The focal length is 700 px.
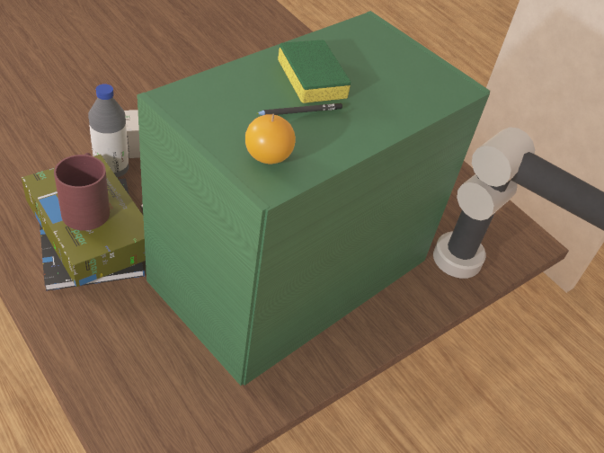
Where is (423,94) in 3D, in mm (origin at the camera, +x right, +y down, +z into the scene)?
(182, -197, 1036)

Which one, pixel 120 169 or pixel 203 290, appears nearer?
pixel 203 290

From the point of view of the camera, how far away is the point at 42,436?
6.472 feet

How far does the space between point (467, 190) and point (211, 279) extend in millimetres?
478

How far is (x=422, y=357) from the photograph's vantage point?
2.310 m

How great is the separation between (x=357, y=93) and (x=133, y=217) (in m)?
0.468

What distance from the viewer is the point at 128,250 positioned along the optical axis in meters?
1.198

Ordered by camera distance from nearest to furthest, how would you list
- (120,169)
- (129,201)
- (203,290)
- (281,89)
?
(281,89), (203,290), (129,201), (120,169)

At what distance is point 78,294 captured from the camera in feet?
3.925

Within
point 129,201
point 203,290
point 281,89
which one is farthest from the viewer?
point 129,201

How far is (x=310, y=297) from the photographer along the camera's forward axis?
1078mm

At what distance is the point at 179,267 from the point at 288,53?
0.368 m

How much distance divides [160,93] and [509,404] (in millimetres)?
1710

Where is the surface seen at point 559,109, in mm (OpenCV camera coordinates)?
(868, -396, 2317)

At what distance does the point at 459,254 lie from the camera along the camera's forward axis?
131.1 centimetres

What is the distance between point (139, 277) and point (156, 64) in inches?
25.56

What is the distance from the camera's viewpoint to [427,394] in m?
2.215

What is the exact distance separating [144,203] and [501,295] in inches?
27.49

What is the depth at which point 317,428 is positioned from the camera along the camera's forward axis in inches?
82.23

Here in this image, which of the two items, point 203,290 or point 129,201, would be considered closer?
point 203,290

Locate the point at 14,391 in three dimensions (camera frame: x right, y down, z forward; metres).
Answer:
(-0.830, 0.477, 2.055)

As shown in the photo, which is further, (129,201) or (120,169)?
(120,169)

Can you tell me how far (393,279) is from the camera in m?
1.293
